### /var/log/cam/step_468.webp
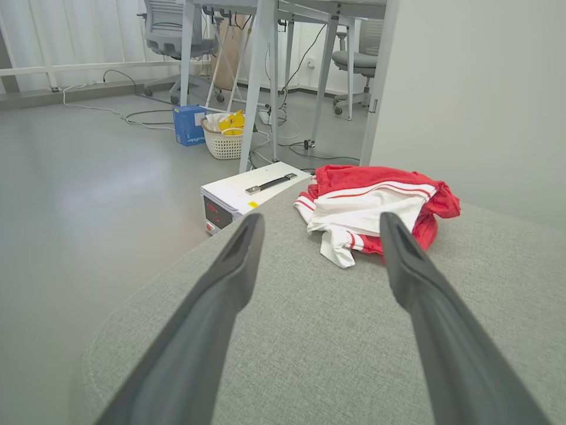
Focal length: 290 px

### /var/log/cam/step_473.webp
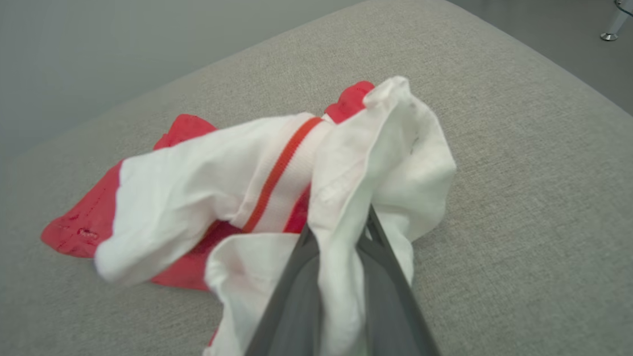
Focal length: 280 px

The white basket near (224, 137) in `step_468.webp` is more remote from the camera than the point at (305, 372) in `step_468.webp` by 1.26 meters.
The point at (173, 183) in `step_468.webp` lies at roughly 1.38 meters from the camera.
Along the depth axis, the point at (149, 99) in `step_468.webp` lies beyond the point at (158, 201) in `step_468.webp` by 1.47 meters.
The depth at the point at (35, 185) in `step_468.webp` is 1.37 meters.
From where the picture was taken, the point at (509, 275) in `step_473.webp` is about 0.14 meters away.
